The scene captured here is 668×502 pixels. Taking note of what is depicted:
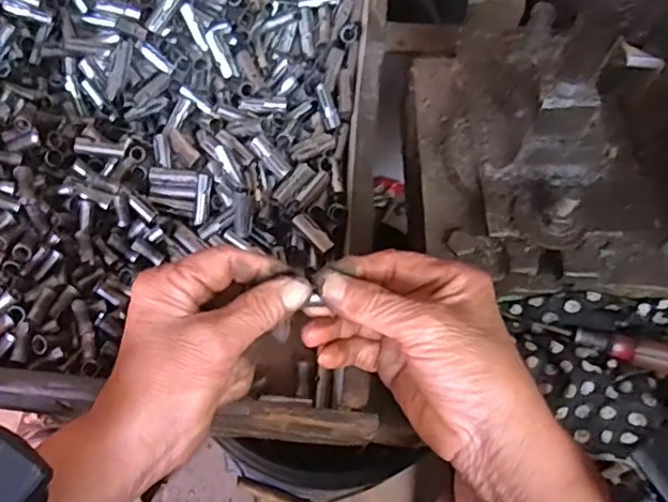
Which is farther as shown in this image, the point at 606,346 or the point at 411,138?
the point at 411,138

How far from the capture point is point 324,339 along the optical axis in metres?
0.336

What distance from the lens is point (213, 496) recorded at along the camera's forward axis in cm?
74.3

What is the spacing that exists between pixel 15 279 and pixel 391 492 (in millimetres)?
547

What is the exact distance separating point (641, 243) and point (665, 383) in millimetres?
98

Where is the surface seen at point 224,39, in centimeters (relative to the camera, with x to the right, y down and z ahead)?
(-9.3, -17.1, 51.6)

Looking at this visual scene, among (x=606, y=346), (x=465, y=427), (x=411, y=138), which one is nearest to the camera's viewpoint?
(x=465, y=427)

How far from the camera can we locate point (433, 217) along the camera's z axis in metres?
0.475

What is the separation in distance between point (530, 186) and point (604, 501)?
0.238 meters

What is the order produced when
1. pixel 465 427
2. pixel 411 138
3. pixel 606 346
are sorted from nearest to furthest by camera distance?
pixel 465 427, pixel 606 346, pixel 411 138

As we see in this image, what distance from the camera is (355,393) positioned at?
39.1 cm

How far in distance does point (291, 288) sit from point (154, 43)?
29.3 centimetres

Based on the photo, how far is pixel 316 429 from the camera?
1.298 ft

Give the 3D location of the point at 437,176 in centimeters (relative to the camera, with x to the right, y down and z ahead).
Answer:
(7.4, -5.5, 49.6)

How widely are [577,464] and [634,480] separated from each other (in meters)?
0.024

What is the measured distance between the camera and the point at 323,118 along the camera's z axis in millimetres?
527

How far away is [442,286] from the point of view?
1.109 feet

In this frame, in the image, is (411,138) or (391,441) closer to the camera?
(391,441)

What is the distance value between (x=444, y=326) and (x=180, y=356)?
12.6 cm

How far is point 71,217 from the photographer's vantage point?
0.434 metres

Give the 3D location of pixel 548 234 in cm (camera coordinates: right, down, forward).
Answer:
(14.0, -0.9, 44.8)

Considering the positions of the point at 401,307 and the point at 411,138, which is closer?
the point at 401,307

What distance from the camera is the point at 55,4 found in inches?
18.44
